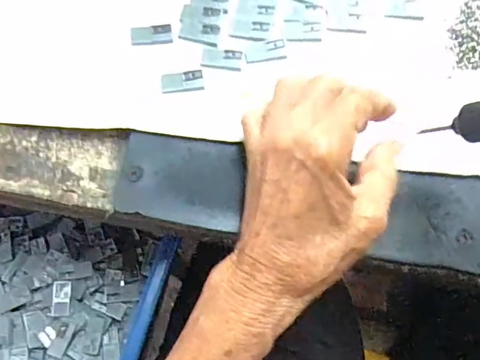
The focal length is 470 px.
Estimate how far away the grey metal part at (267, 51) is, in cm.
30.7
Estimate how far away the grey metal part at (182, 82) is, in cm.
29.8
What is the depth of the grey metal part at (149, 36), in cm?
30.9
